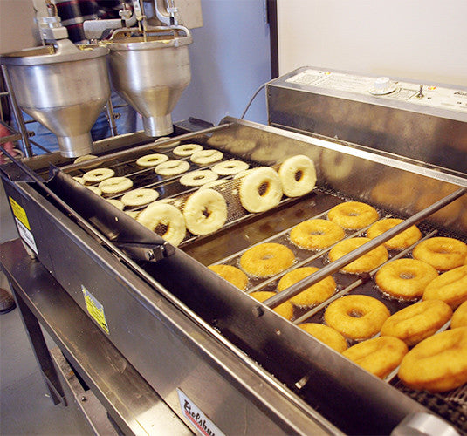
depth of the electrical cord at [252, 99]
Tell me briefly.
1.91 m or so.

what's the real distance the electrical cord at [252, 99] to the yellow warning label at [95, 309]
Tell me briefly.
0.99 m or so.

How much distance separates the camera from the yellow warning label at [95, 309]? Tell me briefly.
Looks like 1.10 m.

